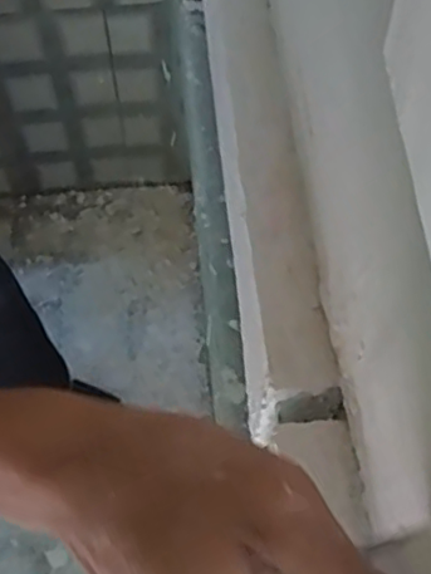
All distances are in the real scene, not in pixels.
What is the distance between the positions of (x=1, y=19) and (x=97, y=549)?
3.086ft

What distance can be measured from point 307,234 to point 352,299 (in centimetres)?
7.0

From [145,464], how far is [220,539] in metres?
0.032

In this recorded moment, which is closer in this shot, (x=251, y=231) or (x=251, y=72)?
(x=251, y=231)

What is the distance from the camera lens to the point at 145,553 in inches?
7.52

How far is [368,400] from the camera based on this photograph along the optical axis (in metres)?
0.276

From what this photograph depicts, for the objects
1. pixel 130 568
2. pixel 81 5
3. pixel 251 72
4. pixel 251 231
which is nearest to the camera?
pixel 130 568

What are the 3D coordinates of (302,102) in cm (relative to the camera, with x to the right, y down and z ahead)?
(4.2, -8.9, 36.1)

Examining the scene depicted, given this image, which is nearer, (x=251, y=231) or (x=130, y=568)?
(x=130, y=568)

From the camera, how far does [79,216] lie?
1.334 metres

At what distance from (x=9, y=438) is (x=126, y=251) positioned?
3.593 ft

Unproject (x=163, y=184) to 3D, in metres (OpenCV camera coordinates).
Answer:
(-0.097, -0.189, 1.361)

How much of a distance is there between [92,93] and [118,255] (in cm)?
29.3

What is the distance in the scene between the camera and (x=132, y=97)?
1.162 m

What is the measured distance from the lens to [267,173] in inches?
14.85

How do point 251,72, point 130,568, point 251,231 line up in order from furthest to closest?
point 251,72
point 251,231
point 130,568

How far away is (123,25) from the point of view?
104.1cm

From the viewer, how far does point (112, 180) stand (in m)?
1.315

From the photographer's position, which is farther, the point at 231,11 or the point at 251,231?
the point at 231,11

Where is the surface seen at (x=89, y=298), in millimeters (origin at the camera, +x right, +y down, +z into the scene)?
(-221, 21, 1269)

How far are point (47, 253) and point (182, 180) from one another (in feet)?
0.941

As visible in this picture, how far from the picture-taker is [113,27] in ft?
3.413

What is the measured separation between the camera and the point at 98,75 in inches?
43.91
